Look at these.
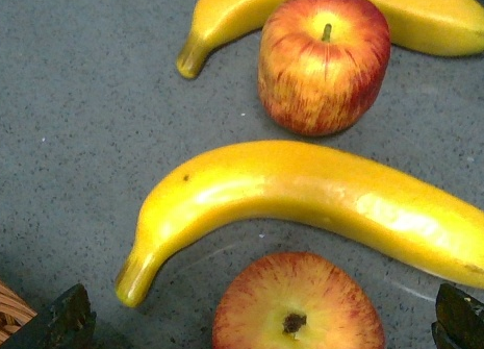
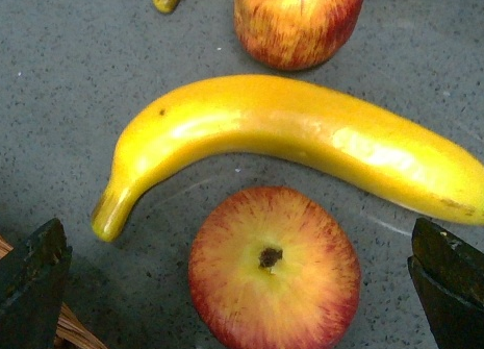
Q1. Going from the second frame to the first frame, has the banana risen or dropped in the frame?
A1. dropped

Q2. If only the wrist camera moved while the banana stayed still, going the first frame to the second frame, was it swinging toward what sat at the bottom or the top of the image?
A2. the bottom

